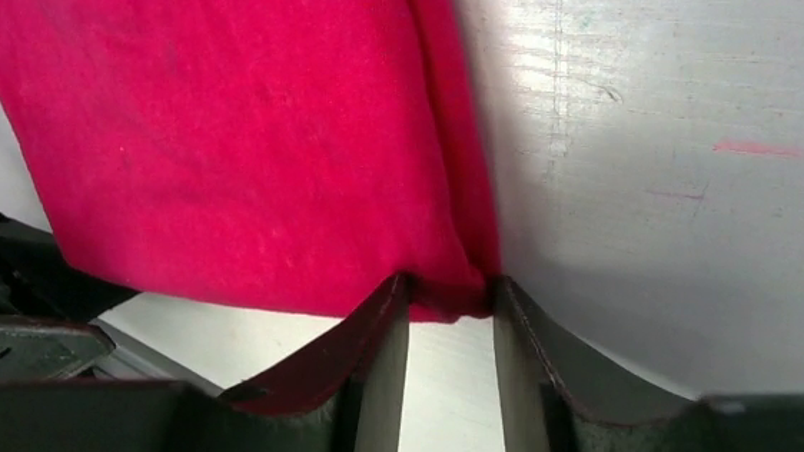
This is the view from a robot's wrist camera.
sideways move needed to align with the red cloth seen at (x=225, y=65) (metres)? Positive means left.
0.061
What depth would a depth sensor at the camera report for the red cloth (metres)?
0.153
